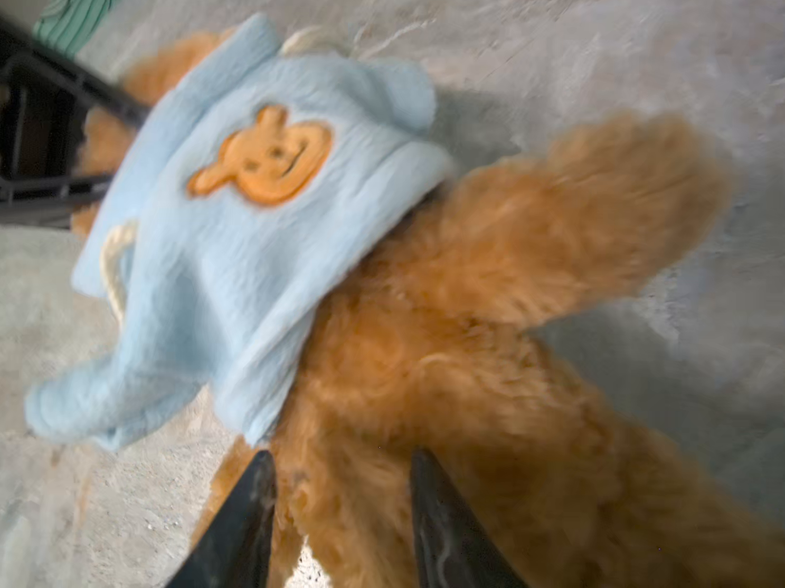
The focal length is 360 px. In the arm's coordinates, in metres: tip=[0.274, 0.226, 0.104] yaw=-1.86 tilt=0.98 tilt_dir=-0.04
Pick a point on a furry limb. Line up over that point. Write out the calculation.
Furry limb: at (588, 207)
Going straight down, the gripper lands at: (408, 464)
Gap right in the picture ≈ 0.071 m
Gap up in the picture ≈ 0.053 m
Picture right, in the arm's axes = (cos(yaw), sin(yaw)) = (cos(-1.86), sin(-1.86)) = (-0.285, -0.958)
Picture up, in the arm's axes = (-sin(yaw), cos(yaw)) = (0.958, -0.285)
Move = gap right * picture right + gap up * picture up = 0.071 * (-0.285, -0.958) + 0.053 * (0.958, -0.285) = (0.031, -0.083) m
New position = tip + move = (0.274, 0.226) + (0.031, -0.083) = (0.305, 0.143) m
Distance to move = sqrt(0.031^2 + (-0.083)^2) = 0.089 m
Already lined up (within 0.02 m)? 0.089 >= 0.02, so no
